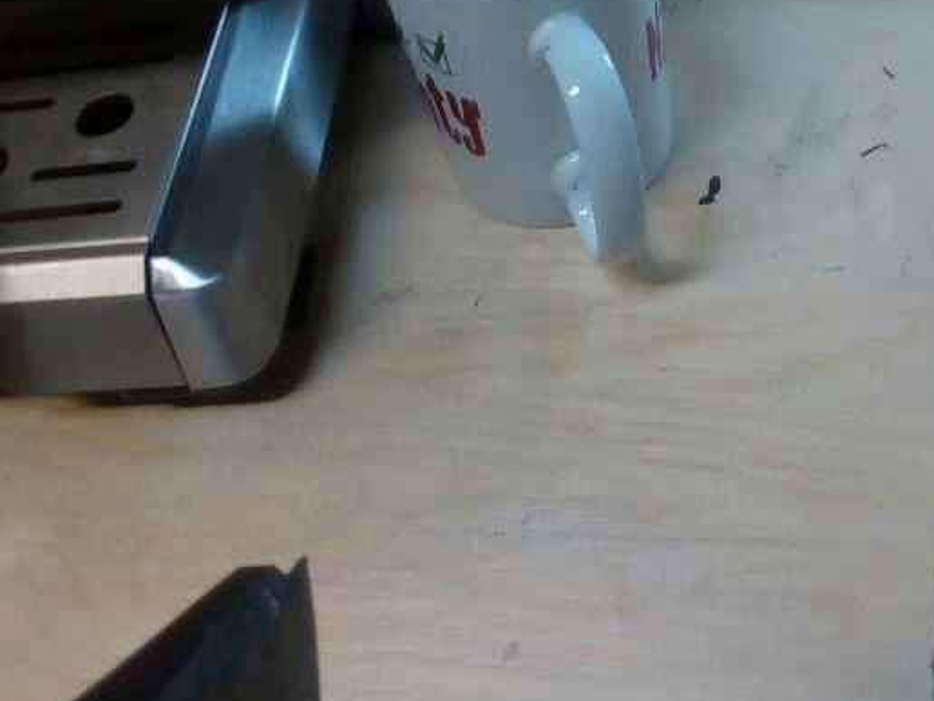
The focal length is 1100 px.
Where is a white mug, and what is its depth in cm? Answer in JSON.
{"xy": [524, 62], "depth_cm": 31.0}
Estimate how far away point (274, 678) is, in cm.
9.7
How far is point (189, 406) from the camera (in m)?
0.353
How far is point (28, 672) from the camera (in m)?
0.309
